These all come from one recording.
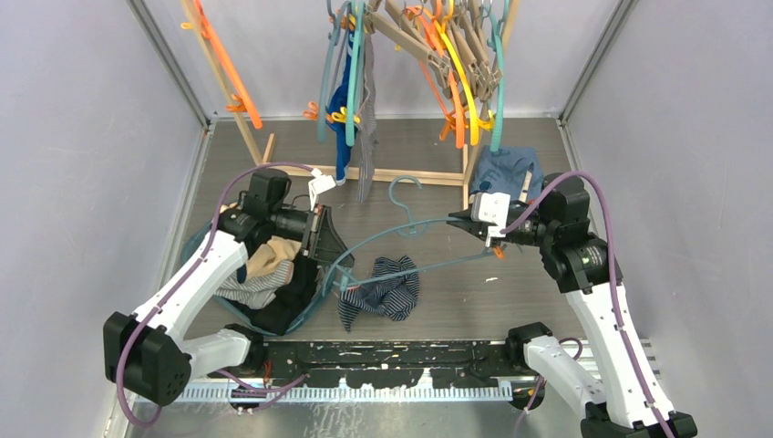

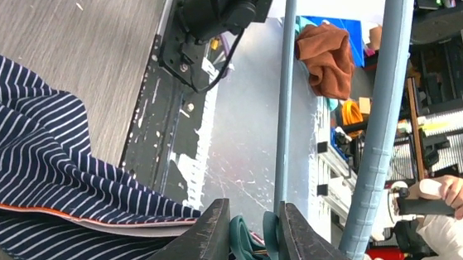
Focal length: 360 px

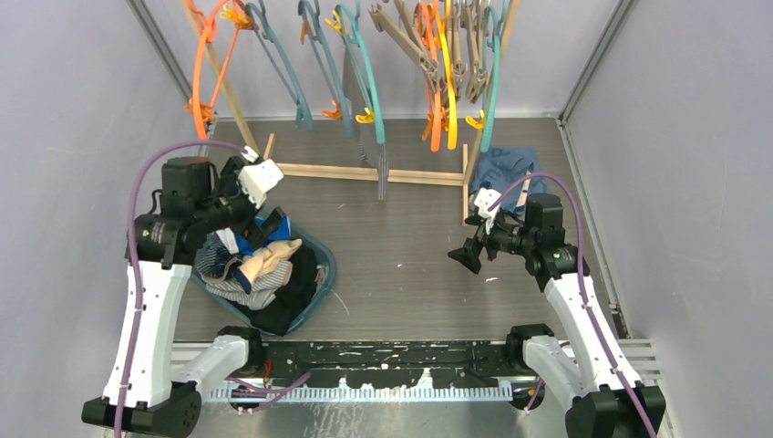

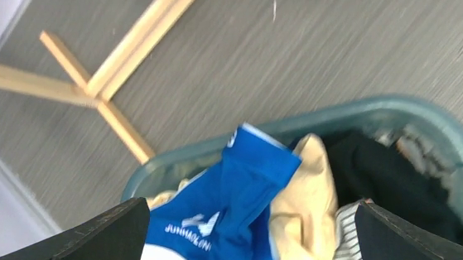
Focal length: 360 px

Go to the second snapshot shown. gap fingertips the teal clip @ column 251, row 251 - 0.019 m
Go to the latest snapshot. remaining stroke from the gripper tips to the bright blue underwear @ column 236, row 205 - 0.095 m
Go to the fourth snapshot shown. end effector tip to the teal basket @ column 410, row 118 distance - 0.232 m
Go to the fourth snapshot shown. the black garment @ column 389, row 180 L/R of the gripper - right
